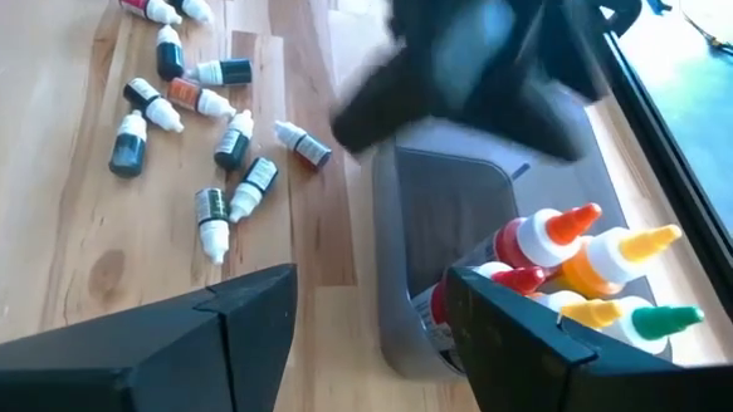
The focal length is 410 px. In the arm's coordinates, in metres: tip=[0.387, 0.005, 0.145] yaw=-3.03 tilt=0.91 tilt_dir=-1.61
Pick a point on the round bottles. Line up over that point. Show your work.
Round bottles: at (570, 268)
Going straight down, the gripper lands at: (305, 374)
Gap right in the image ~ 0.118 m
Gap up in the image ~ 0.038 m
Image right, in the arm's axes = (cos(yaw), sin(yaw)) = (cos(-3.03), sin(-3.03)) = (-0.994, -0.111)
Image up, in the arm's axes = (-sin(yaw), cos(yaw)) = (0.111, -0.994)
Move = gap right * image right + gap up * image up = 0.118 * (-0.994, -0.111) + 0.038 * (0.111, -0.994) = (-0.113, -0.051) m
Target = tip + move = (0.387, 0.005) + (-0.113, -0.051) = (0.274, -0.046) m
Distance to move = sqrt((-0.113)**2 + (-0.051)**2) = 0.124 m
Lined up before the move (within 0.02 m)? 0.124 >= 0.02, so no
